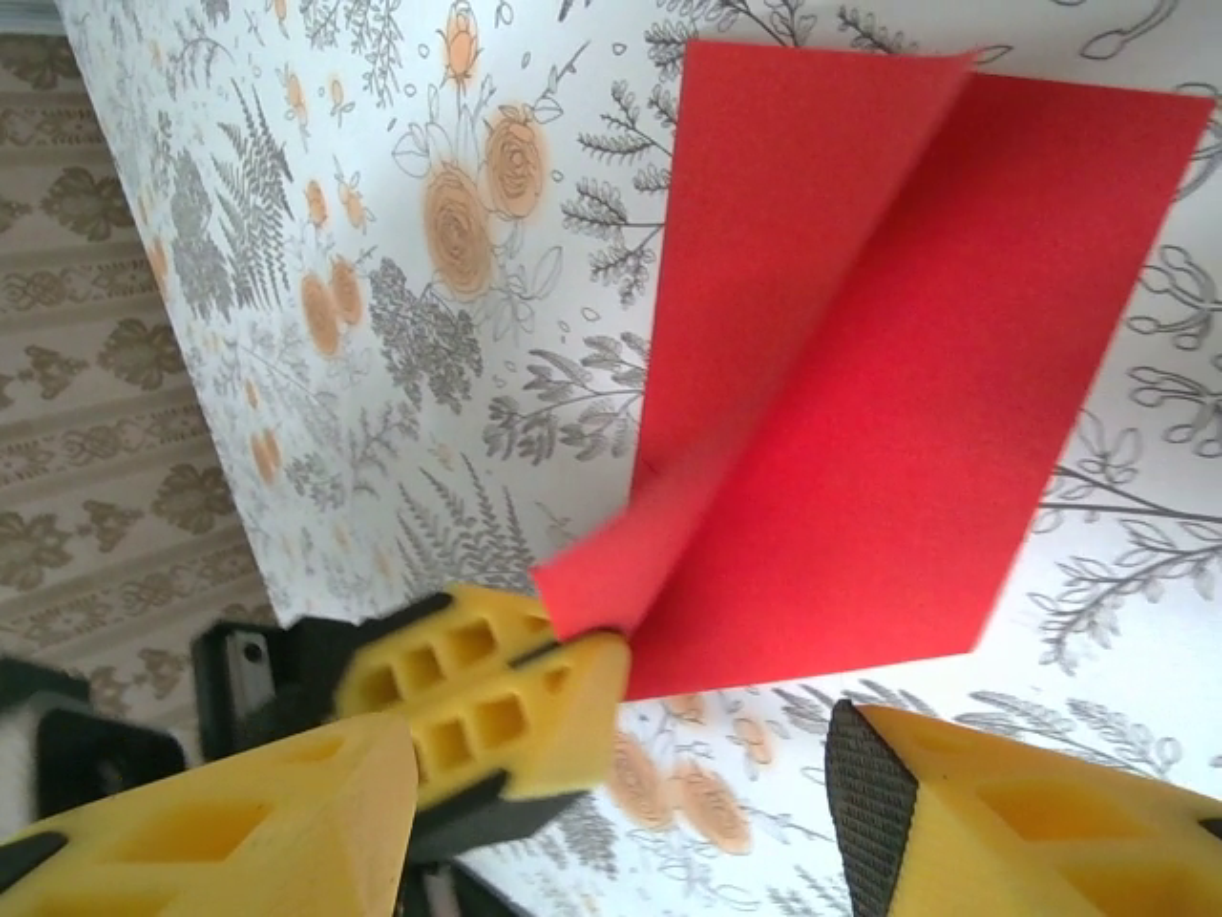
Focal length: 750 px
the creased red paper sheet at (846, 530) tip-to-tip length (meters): 0.136
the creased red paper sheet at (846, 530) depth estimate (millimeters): 155
